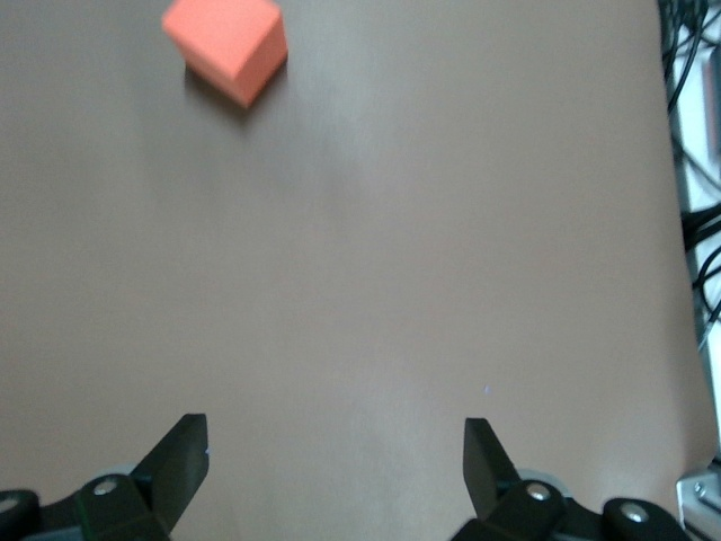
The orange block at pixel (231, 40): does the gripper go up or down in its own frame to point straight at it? up
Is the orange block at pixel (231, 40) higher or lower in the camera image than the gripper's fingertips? higher
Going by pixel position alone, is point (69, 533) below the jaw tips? yes
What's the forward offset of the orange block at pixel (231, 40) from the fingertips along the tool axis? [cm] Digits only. 16.4
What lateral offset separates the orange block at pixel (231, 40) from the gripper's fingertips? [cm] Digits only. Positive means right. -8.5
